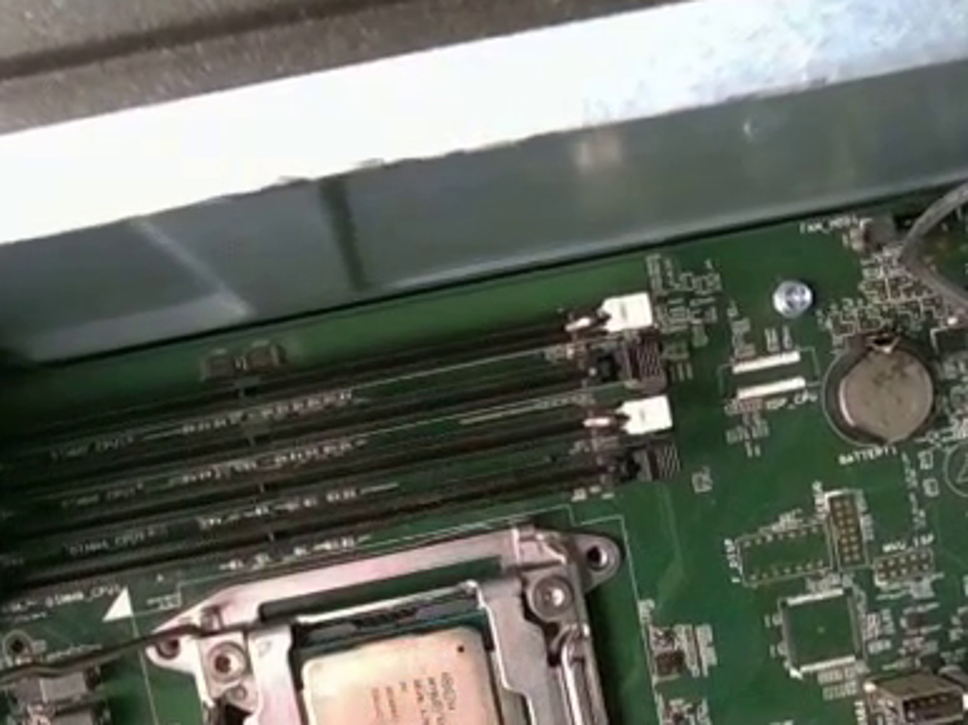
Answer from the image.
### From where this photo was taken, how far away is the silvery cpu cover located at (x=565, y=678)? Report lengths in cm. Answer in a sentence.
The silvery cpu cover located at (x=565, y=678) lies at roughly 20.8 cm from the camera.

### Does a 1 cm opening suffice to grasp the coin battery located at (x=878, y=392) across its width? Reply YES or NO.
NO

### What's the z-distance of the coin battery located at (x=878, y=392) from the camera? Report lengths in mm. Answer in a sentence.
Seen from the camera, the coin battery located at (x=878, y=392) lies at a depth of 208 mm.

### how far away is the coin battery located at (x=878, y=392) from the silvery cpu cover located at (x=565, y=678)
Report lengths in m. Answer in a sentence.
Between the silvery cpu cover located at (x=565, y=678) and the coin battery located at (x=878, y=392), the distance is 0.089 m.

